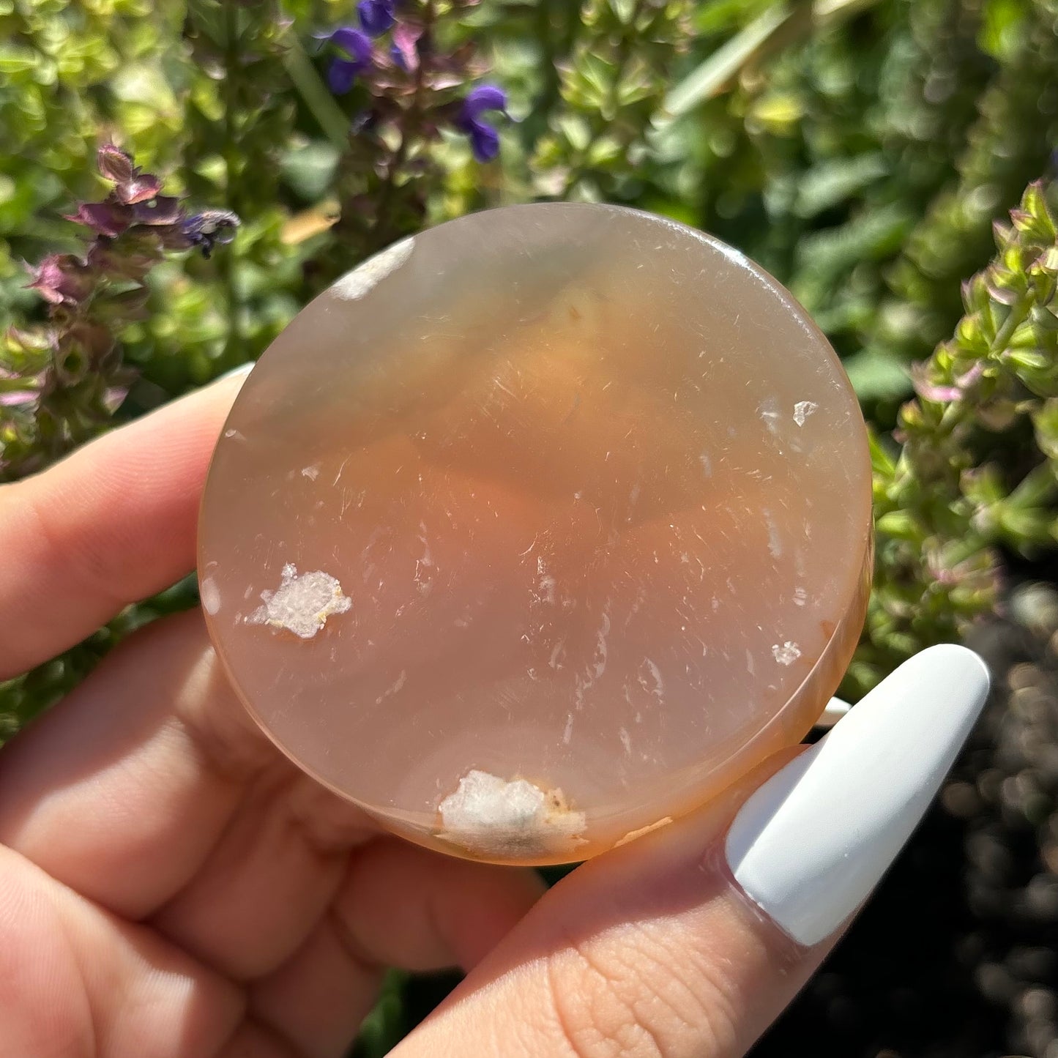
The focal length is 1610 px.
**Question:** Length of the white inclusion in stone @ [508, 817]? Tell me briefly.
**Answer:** 0.013 m end to end.

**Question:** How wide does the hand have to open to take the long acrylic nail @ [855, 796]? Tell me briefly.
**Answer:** Around 0.012 m across.

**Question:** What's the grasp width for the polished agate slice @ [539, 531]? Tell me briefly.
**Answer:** Probably around 0.062 m.

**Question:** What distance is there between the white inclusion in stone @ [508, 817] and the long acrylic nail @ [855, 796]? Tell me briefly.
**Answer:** Estimated: 0.031 m.

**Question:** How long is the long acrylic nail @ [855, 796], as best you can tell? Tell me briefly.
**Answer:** Looks like 0.030 m.

